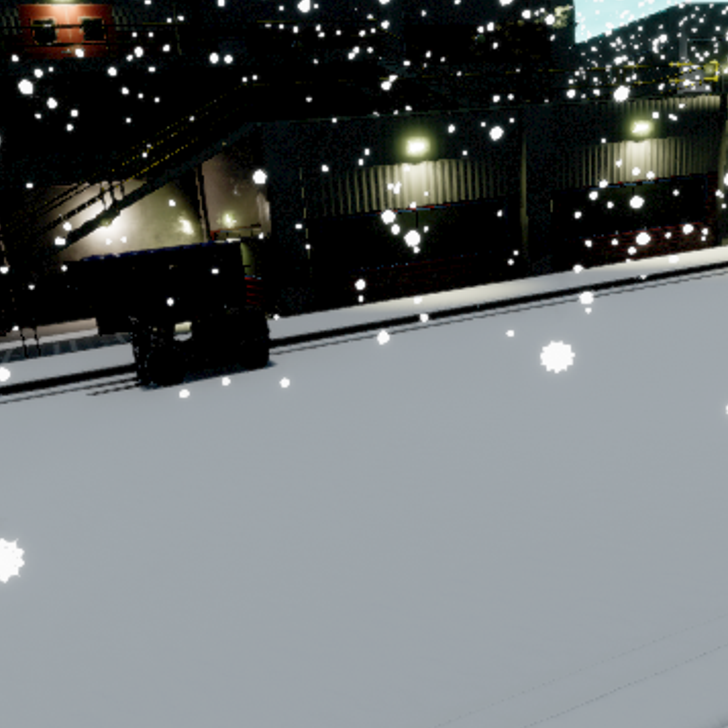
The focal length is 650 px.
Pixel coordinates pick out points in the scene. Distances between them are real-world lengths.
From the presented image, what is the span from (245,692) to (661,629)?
257 cm

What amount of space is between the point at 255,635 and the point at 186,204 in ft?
71.4

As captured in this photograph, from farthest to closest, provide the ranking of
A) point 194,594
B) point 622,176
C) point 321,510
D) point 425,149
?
point 622,176, point 425,149, point 321,510, point 194,594

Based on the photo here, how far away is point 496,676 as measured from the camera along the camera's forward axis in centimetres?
385

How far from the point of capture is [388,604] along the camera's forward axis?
460 centimetres

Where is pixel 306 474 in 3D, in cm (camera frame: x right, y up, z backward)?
(-66, -122, -708)

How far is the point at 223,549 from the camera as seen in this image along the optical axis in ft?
18.1

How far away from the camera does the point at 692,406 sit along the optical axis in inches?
330

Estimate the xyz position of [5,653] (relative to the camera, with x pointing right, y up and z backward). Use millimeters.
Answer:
(-2496, -2014, -4184)

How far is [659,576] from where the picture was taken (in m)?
4.80

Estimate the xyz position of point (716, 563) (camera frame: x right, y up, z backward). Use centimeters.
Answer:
(244, -143, -491)

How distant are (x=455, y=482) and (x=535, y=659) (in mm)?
2700

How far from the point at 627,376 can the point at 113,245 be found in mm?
18727

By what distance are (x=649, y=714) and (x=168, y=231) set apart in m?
23.2

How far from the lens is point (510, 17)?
1125 inches

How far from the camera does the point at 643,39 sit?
56.5 metres

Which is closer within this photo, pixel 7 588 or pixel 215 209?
pixel 7 588

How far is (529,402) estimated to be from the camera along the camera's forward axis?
9039 mm

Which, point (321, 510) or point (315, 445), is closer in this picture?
point (321, 510)

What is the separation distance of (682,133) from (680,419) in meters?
18.1

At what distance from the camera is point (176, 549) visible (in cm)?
553

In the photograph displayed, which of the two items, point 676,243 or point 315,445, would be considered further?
point 676,243

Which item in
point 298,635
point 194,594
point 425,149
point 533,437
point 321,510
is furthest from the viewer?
point 425,149
